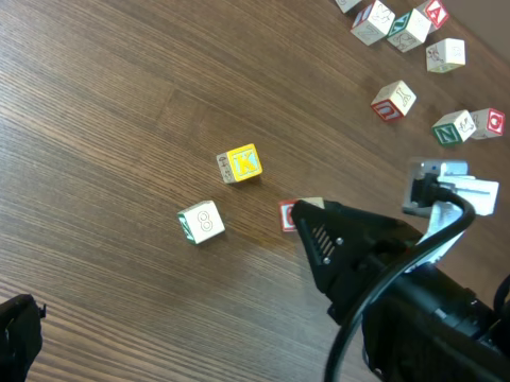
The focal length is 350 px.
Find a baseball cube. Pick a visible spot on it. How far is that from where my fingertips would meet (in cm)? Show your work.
Where the fingertips would meet: pixel (205, 313), depth ≈ 9.5 cm
Baseball cube: pixel (393, 101), depth ≈ 38.1 cm
Forward = object depth - fingertip depth = 38.1 - 9.5 = 28.6 cm
Right of the fingertips ≈ 20.6 cm
Down from the fingertips ≈ -13.4 cm
Distance = √(forward² + right² + down²) = √(28.6² + 20.6² + (-13.4)²) = 37.7 cm
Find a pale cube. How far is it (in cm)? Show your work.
Position in the image: (200, 218)
Edge pixels: (184, 230), (218, 214)
Apparent size = √((218 - 184)² + (230 - 214)²) = 38 px
True size ≈ 3.3 cm
Depth = focal length · true size / apparent size = 350 · 3.3 / 38 = 30.4 cm
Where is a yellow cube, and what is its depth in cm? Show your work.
Position in the image: (237, 160)
Edge pixels: (234, 150), (244, 179)
Apparent size = √((244 - 234)² + (179 - 150)²) = 31 px
True size ≈ 2.9 cm
Depth = focal length · true size / apparent size = 350 · 2.9 / 31 = 32.7 cm
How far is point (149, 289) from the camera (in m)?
0.32
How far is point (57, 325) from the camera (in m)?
0.30
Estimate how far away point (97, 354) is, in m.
0.30
